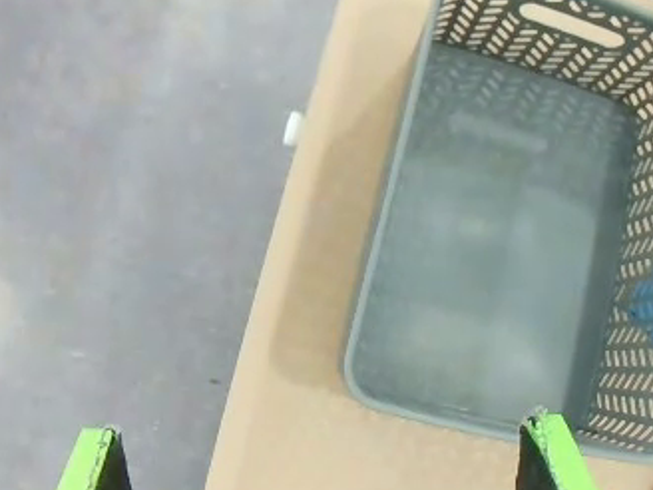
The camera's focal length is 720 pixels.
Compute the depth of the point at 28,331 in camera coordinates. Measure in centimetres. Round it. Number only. 131
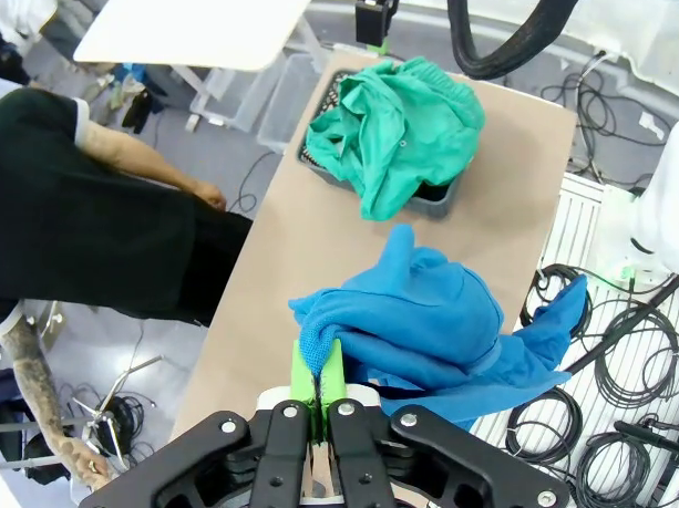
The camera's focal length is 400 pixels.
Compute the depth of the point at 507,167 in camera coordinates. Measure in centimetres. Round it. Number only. 74
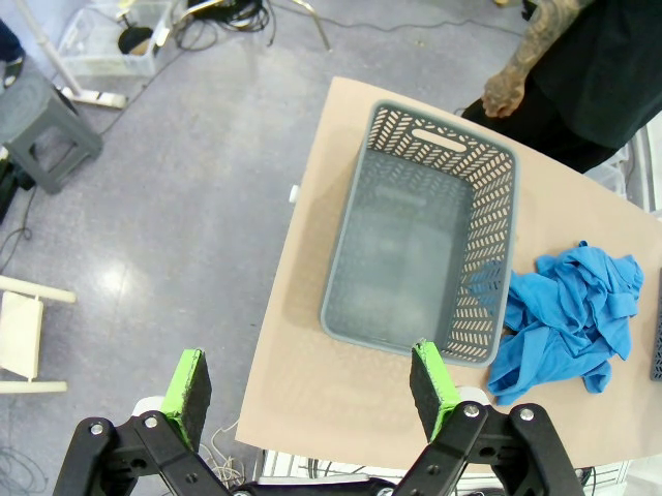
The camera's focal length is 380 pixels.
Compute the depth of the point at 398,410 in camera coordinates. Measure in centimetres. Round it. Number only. 51
